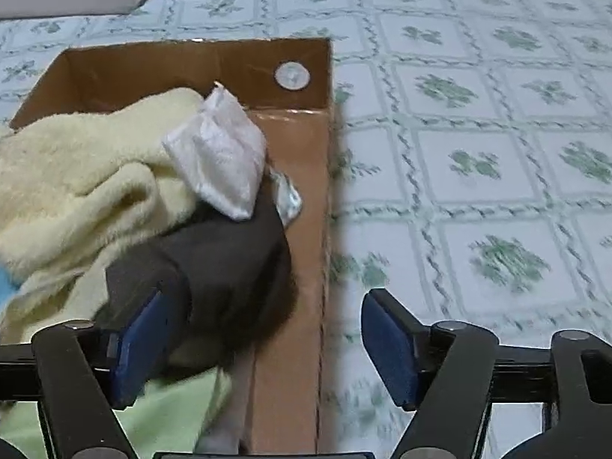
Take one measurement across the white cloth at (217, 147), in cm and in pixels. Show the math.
Actual span ≈ 5.2 cm
Edge pixels: (189, 119), (258, 188)
Span in the image = sqrt((258 - 189)^2 + (188 - 119)^2) = 98 px
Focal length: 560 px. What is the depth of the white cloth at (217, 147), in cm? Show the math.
Depth = focal length * actual span / span in the image = 560 * 5.2 / 98 = 29.7 cm
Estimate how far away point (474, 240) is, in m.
0.34
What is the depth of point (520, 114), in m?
0.43
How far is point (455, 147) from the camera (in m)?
0.40
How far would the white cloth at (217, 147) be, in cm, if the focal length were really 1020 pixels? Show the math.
Depth = focal length * actual span / span in the image = 1020 * 5.2 / 98 = 54.1 cm
